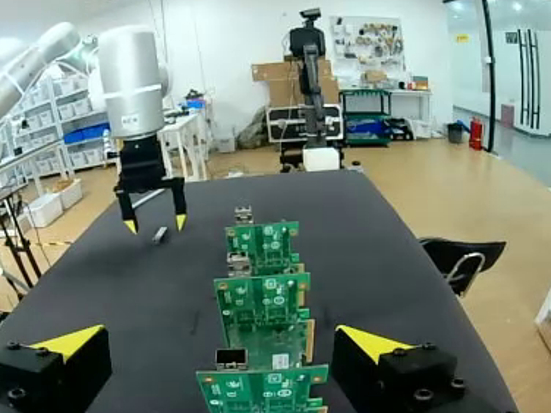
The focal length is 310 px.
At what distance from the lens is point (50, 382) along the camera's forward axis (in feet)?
0.170

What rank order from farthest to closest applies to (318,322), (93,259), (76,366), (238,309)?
(93,259) → (318,322) → (238,309) → (76,366)

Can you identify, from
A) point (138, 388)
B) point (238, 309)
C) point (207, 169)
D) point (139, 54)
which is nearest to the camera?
point (238, 309)

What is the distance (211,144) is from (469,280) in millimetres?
3558

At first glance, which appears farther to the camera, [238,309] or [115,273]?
[115,273]

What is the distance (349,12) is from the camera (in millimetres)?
3590

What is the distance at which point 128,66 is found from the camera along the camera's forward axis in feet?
1.323

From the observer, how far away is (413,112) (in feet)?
13.540

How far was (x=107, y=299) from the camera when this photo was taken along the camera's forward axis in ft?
1.306

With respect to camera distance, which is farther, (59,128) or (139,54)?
(59,128)

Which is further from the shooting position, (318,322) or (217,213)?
(217,213)

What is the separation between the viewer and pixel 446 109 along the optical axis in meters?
4.171

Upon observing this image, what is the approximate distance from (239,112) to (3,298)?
3551 millimetres

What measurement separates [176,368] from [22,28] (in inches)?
209.93

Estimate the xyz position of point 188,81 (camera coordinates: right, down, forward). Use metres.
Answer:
(-1.149, -1.744, 3.897)

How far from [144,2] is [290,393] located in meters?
4.805

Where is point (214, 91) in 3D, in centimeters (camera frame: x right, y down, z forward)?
(-79.2, -158.4, 397.5)

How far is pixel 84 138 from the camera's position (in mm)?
3957

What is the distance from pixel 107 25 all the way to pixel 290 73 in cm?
279.7

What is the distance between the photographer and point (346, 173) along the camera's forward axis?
804 mm

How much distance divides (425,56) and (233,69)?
2846 mm

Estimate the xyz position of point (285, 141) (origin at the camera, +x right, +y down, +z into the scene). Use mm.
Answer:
(101, -638, 2995)

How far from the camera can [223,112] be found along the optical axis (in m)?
4.076
